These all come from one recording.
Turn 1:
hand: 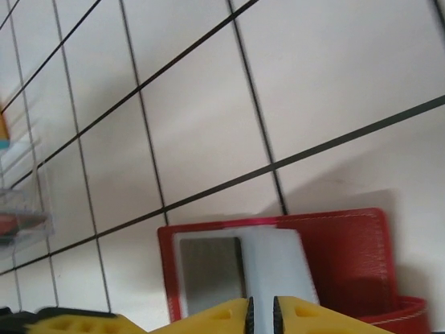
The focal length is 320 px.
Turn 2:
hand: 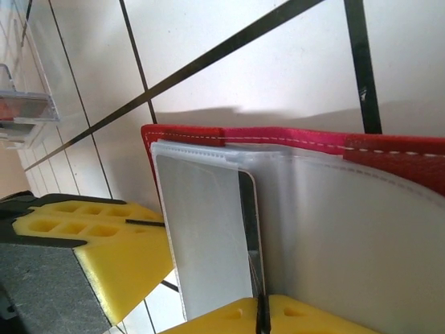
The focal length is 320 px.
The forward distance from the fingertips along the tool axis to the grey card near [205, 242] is 2.3 centimetres.
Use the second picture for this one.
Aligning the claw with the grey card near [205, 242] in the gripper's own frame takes 2.0 centimetres left and 1.0 centimetres up.
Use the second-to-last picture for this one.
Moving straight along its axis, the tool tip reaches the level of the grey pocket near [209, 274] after 8.9 centimetres.
